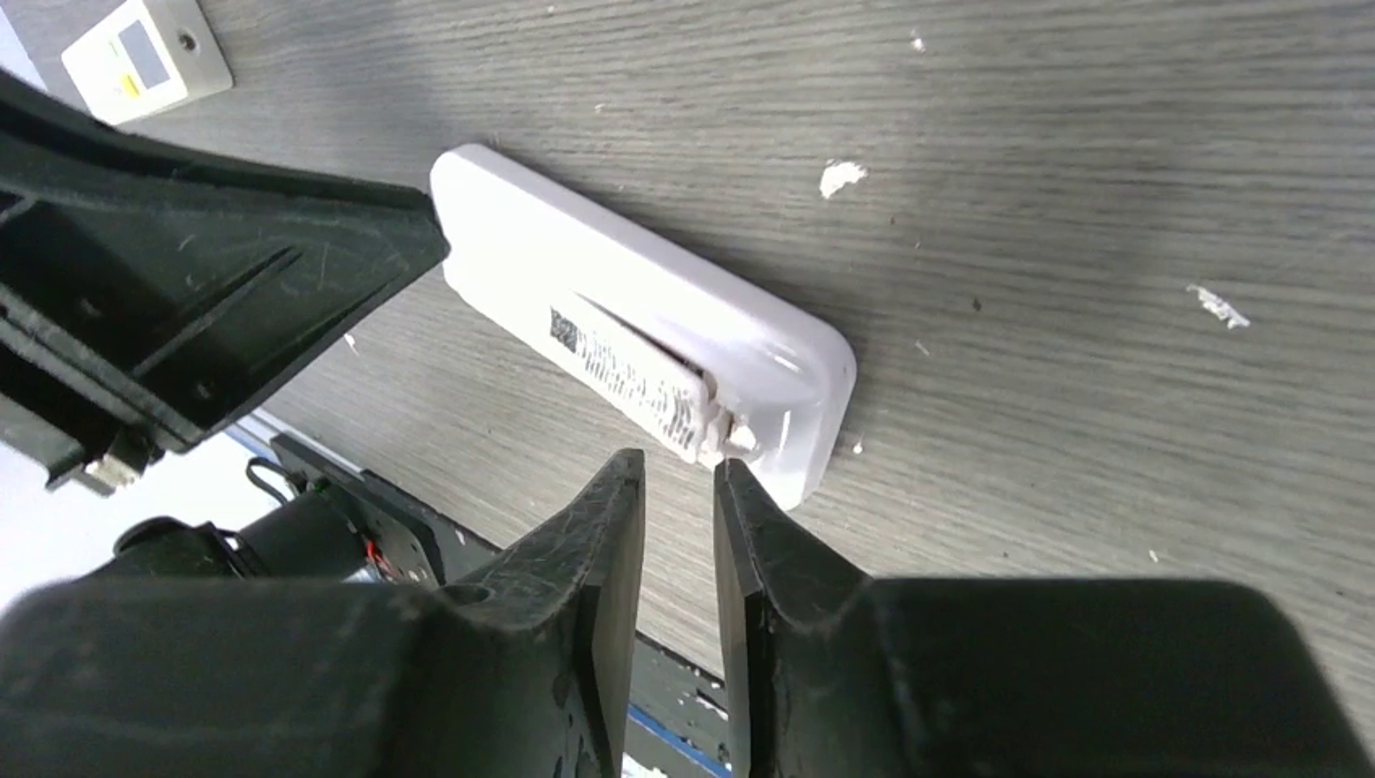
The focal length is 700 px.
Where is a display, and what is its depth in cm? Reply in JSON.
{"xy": [146, 57], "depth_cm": 27.5}
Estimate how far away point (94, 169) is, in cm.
15.1
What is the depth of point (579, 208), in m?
0.173
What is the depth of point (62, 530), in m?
0.591
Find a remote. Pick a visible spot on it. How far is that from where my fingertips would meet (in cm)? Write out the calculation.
Where the fingertips would meet: pixel (676, 471), depth ≈ 14.9 cm
Remote: pixel (649, 308), depth ≈ 15.6 cm
Forward = object depth − fingertip depth = 15.6 − 14.9 = 0.7 cm
Right of the fingertips ≈ -0.6 cm
Down from the fingertips ≈ -3.5 cm
Straight-line distance = √(forward² + right² + down²) = √(0.7² + (-0.6)² + (-3.5)²) = 3.6 cm
